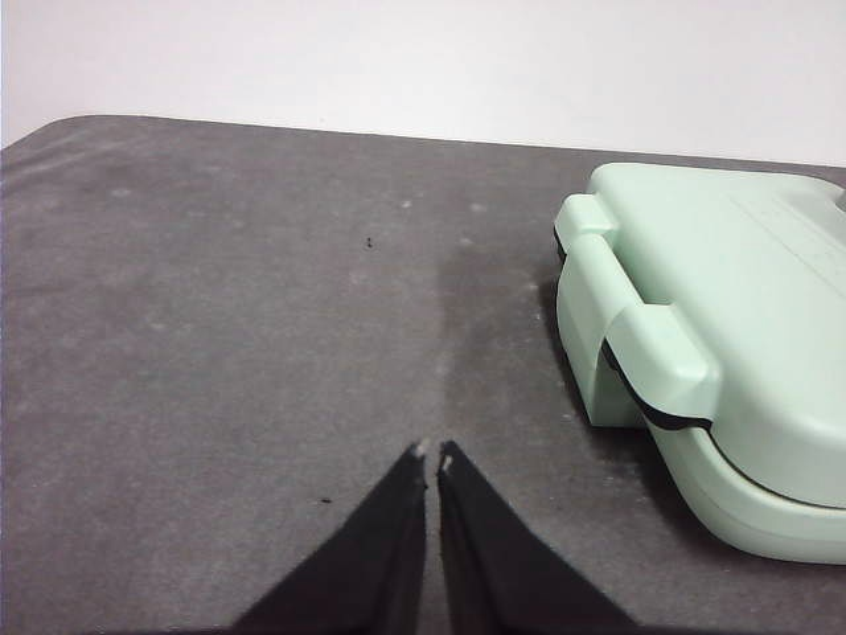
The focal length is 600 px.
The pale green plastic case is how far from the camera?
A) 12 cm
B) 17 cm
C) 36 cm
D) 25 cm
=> D
